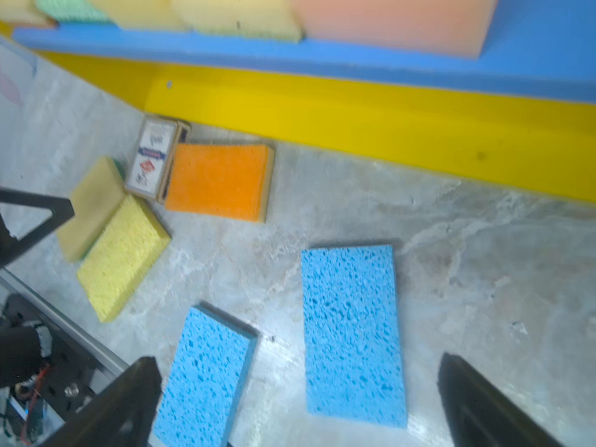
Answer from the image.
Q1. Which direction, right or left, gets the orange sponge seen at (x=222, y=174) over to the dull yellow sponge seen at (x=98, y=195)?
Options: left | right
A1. left

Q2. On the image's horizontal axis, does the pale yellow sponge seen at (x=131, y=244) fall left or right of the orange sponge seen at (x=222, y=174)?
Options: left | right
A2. left

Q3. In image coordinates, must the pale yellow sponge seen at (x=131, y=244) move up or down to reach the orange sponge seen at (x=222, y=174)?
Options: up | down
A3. up

